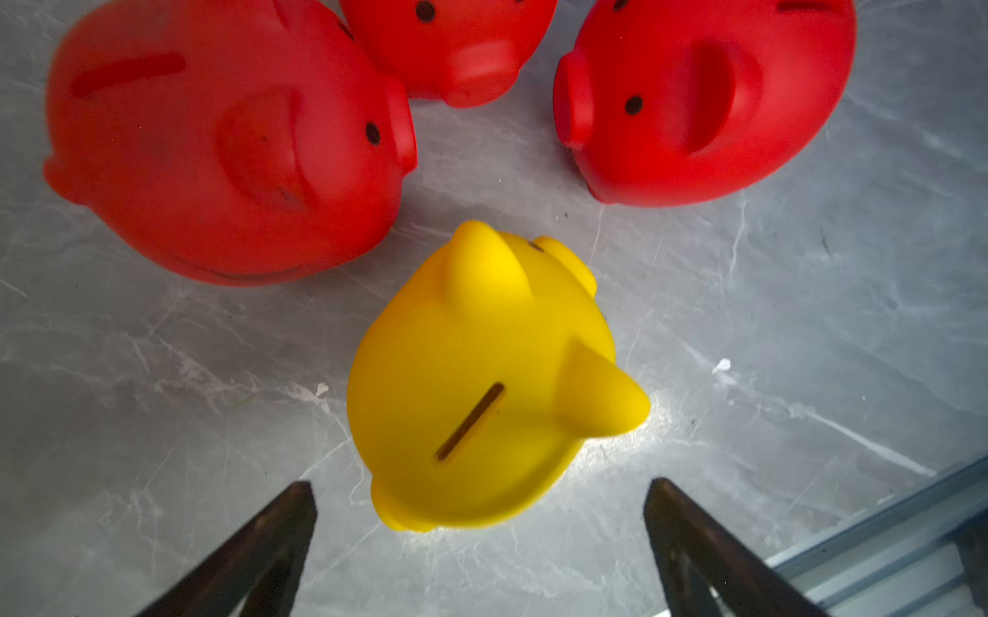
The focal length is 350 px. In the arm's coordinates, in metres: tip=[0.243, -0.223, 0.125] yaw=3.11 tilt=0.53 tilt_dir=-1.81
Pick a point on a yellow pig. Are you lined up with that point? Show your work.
Yellow pig: pixel (470, 385)
Spot straight below the gripper: (476, 470)
Gap right in the image ≈ -0.003 m
Gap up in the image ≈ 0.027 m
Image right, in the arm's axes = (cos(yaw), sin(yaw)) = (cos(3.11), sin(3.11)) = (-1.000, 0.032)
Image up, in the arm's axes = (-sin(yaw), cos(yaw)) = (-0.032, -1.000)
Move = gap right × image right + gap up × image up = -0.003 × (-1.000, 0.032) + 0.027 × (-0.032, -1.000) = (0.002, -0.027) m
Goal = tip + move = (0.243, -0.223) + (0.002, -0.027) = (0.245, -0.250) m
Distance to move = √(0.002² + (-0.027)²) = 0.027 m
Lined up (within 0.02 m)? 0.027 ≥ 0.02, so no
